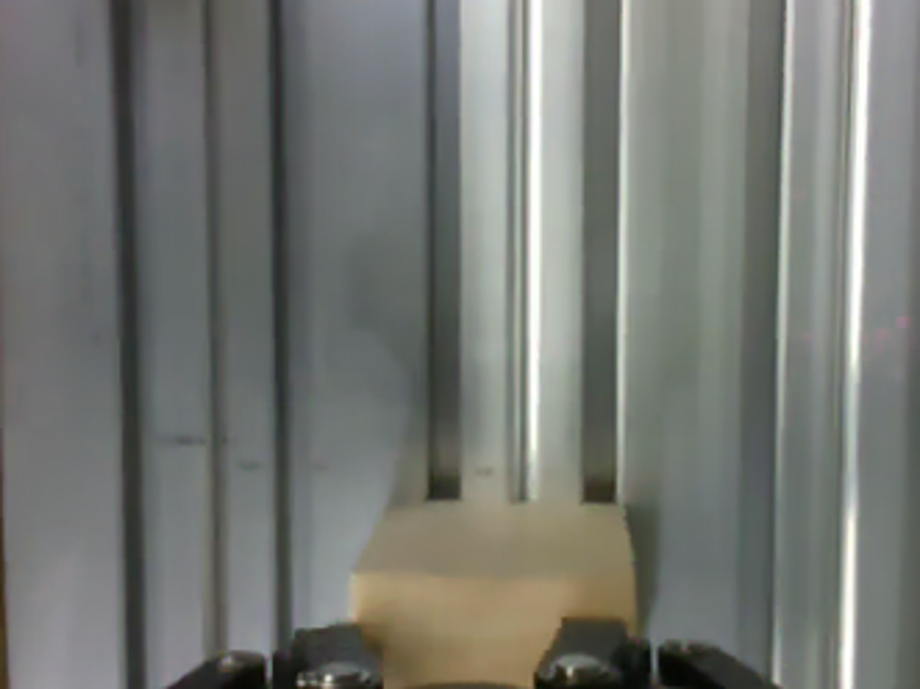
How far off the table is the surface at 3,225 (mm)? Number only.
0
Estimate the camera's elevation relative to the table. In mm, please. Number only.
315
